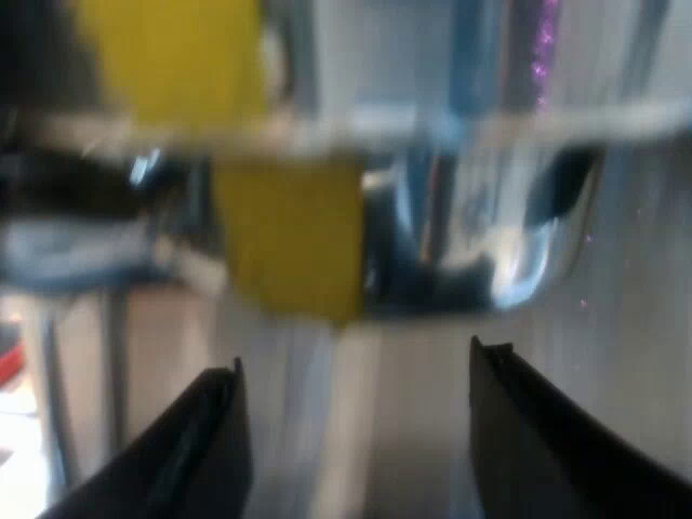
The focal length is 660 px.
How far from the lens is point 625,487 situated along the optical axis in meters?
0.074

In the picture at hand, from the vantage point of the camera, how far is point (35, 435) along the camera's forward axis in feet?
0.869

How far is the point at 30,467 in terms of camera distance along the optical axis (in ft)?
0.812

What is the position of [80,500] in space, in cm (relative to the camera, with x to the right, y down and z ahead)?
(-3.1, 2.6, 7.6)

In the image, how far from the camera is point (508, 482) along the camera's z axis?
102 millimetres

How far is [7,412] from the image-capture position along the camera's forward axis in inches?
12.65

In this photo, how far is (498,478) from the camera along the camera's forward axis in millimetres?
106

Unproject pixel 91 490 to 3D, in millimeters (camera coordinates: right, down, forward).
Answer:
(-31, 26, 78)

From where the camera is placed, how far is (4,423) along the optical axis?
0.314m

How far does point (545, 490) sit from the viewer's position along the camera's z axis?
8.6cm

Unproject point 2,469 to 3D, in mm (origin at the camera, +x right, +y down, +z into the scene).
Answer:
(-131, 74, 248)

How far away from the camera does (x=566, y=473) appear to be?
79 mm
